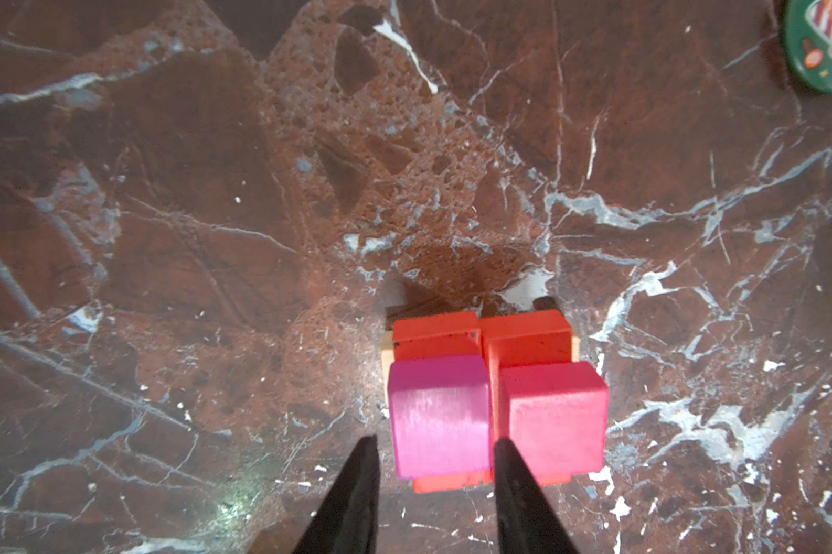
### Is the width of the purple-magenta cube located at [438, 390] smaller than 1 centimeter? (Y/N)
N

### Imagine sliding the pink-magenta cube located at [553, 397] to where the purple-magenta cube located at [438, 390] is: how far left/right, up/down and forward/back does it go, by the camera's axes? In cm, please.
left 3.4 centimeters, up 0.2 centimeters, back 0.1 centimeters

